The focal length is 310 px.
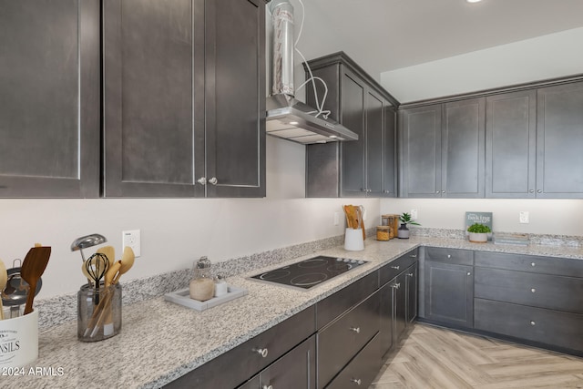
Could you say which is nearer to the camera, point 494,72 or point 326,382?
point 326,382

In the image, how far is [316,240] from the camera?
8.78 ft

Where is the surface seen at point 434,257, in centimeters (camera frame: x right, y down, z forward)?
(146, 64, 318)

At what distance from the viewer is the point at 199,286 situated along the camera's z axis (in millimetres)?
1377

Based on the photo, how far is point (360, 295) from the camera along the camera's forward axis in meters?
1.95

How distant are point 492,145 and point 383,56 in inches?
59.5

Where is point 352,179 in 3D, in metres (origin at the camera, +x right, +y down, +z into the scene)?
(0.50, -0.13, 2.55)

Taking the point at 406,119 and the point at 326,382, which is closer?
the point at 326,382

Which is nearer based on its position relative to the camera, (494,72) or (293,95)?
(293,95)

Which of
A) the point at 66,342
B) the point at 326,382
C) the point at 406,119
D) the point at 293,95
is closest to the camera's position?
the point at 66,342

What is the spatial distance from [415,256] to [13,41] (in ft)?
10.7

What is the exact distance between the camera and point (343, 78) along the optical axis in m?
2.39

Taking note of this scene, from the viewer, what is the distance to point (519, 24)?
115 inches

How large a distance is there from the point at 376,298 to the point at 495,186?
1.93 m

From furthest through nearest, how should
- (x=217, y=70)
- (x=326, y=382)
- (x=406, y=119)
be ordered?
1. (x=406, y=119)
2. (x=326, y=382)
3. (x=217, y=70)

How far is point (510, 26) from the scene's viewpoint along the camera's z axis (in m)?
2.96

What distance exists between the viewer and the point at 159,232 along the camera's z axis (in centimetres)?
150

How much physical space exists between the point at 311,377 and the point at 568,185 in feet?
9.63

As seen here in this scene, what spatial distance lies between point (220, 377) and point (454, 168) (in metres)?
3.19

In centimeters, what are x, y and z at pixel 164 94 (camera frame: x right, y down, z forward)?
(-45, -36, 111)

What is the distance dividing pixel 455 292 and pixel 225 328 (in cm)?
273

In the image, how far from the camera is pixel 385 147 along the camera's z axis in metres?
3.26

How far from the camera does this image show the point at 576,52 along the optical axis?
3.04 meters
